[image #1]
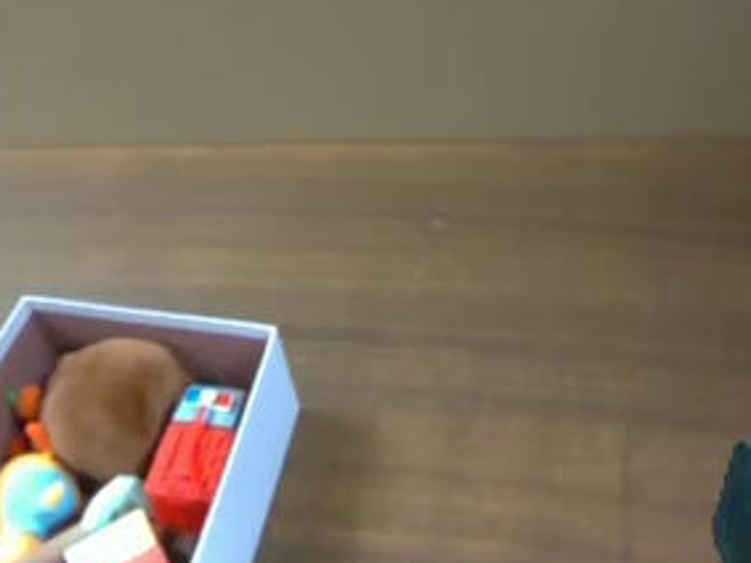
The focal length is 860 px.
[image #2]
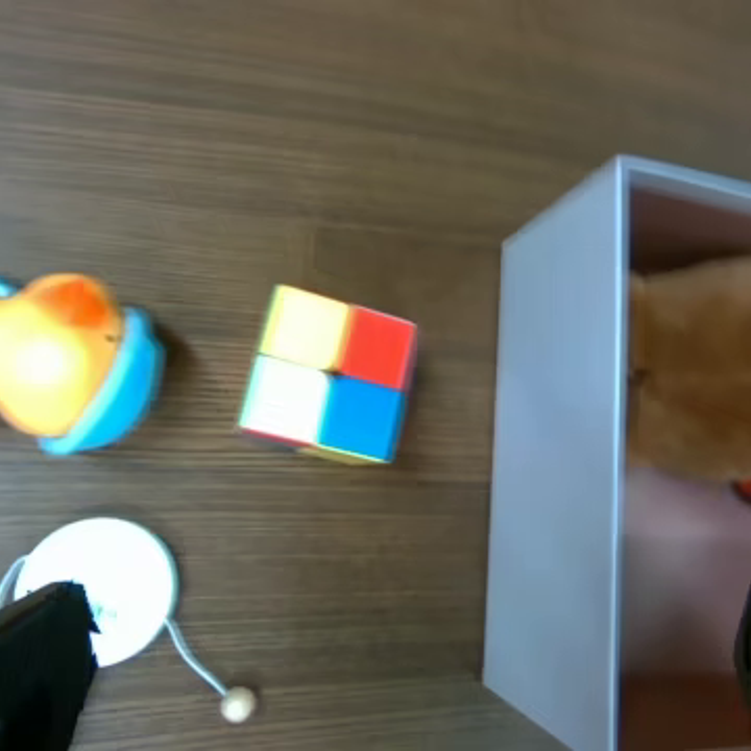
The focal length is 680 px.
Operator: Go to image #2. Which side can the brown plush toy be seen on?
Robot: Right.
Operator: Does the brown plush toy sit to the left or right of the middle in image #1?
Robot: Left.
